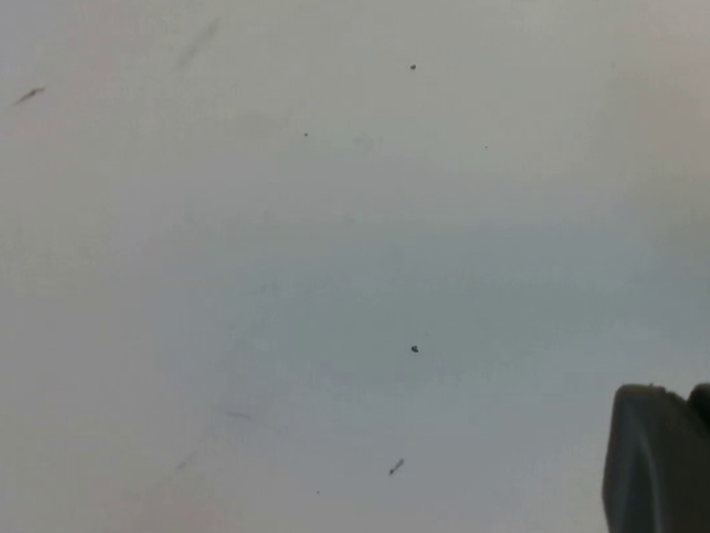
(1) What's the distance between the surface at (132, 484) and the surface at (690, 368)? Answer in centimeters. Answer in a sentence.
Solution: The distance of the surface at (132, 484) from the surface at (690, 368) is about 18.9 cm.
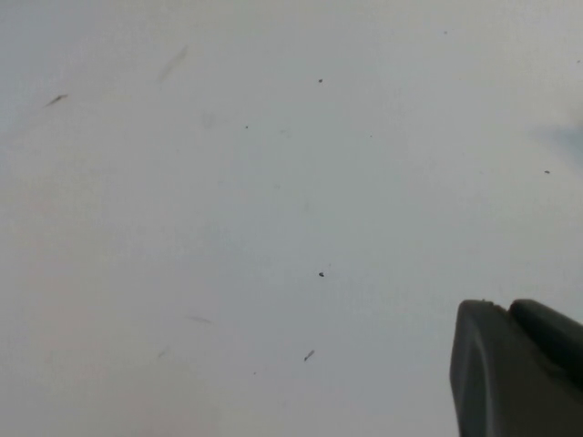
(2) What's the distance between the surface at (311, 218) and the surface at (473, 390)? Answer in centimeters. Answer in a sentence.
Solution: The distance of the surface at (311, 218) from the surface at (473, 390) is about 24.4 cm.
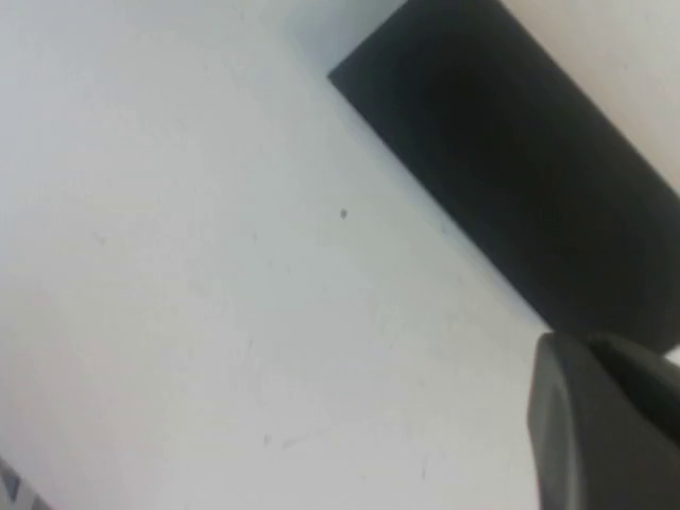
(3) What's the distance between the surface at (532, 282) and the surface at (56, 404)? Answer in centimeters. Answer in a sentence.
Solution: The distance of the surface at (532, 282) from the surface at (56, 404) is about 25.9 cm.
